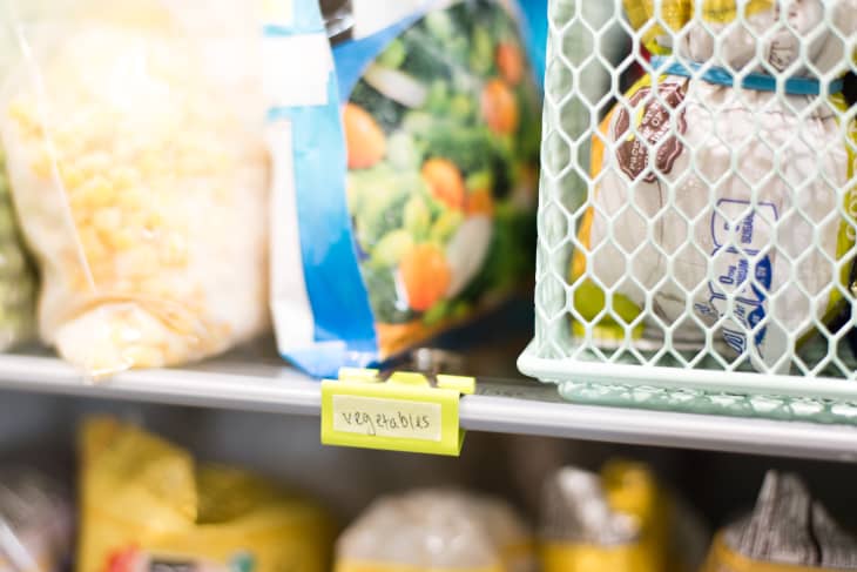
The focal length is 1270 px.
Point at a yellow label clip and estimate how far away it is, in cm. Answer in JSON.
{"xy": [393, 411], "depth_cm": 48.4}
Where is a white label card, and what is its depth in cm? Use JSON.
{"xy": [386, 417], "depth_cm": 48.5}
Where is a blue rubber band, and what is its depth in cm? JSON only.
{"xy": [746, 80], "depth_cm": 45.6}
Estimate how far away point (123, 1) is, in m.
0.538
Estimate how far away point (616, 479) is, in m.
0.585
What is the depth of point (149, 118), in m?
0.516
